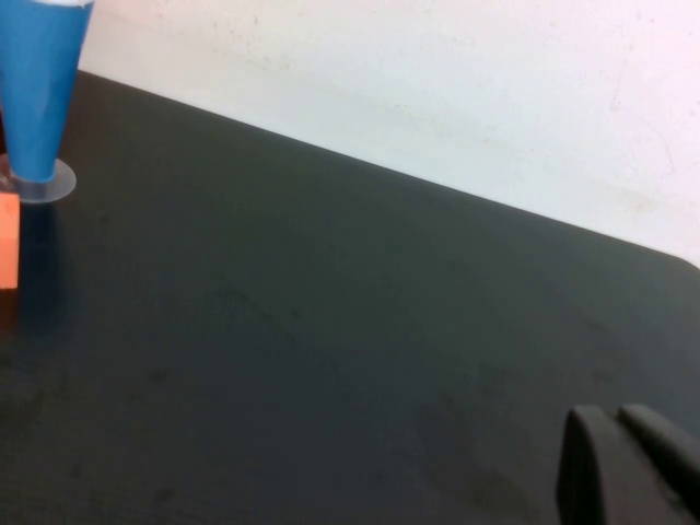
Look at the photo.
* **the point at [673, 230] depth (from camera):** 66 centimetres
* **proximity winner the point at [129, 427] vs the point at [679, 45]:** The point at [129, 427]
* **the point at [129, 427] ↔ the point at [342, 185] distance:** 29 centimetres
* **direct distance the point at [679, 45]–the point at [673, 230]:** 20 centimetres
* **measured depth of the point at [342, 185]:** 55 centimetres
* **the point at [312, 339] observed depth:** 40 centimetres
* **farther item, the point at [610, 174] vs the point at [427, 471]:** The point at [610, 174]
